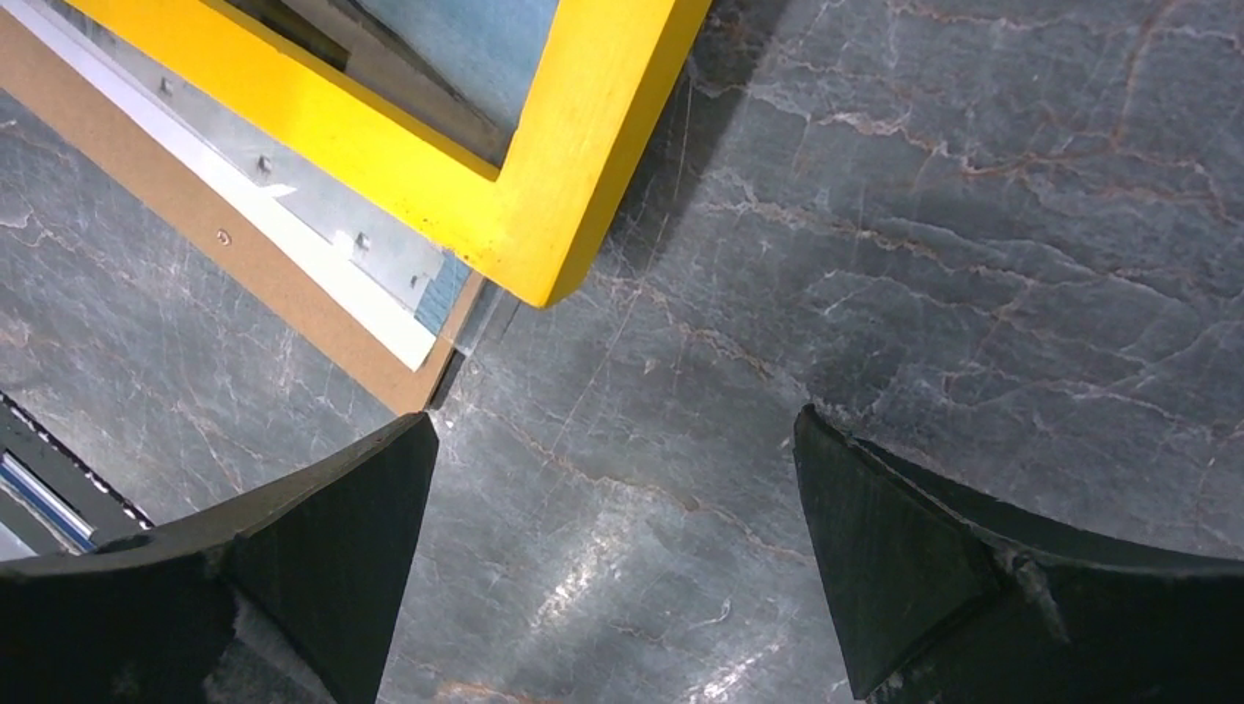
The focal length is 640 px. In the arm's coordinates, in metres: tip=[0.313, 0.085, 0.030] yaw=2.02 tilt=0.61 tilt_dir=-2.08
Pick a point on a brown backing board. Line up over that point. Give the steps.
Brown backing board: pixel (40, 79)
Spot straight below the gripper: (646, 383)
Gap right in the image ≈ -0.220 m
Gap up in the image ≈ 0.076 m
Image right, in the arm's axes = (cos(yaw), sin(yaw)) = (cos(2.02), sin(2.02)) = (-0.434, 0.901)
Image up, in the arm's axes = (-sin(yaw), cos(yaw)) = (-0.901, -0.434)
Move = gap right * image right + gap up * image up = -0.220 * (-0.434, 0.901) + 0.076 * (-0.901, -0.434) = (0.027, -0.231) m
Goal = tip + move = (0.313, 0.085) + (0.027, -0.231) = (0.340, -0.146) m
Distance to move = sqrt(0.027^2 + (-0.231)^2) = 0.233 m
Lined up before the move (within 0.02 m)? 0.233 >= 0.02, so no
